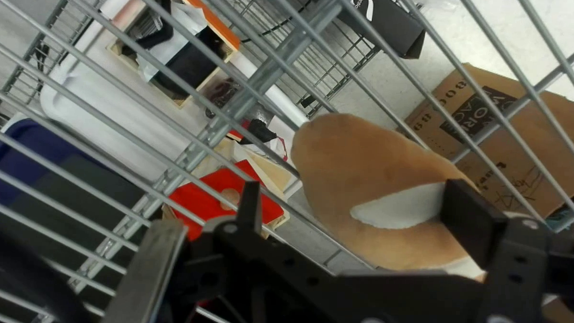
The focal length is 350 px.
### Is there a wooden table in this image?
no

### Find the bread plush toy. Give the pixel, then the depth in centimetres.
(349,162), 17 cm

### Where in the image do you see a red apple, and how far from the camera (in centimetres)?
red apple not found

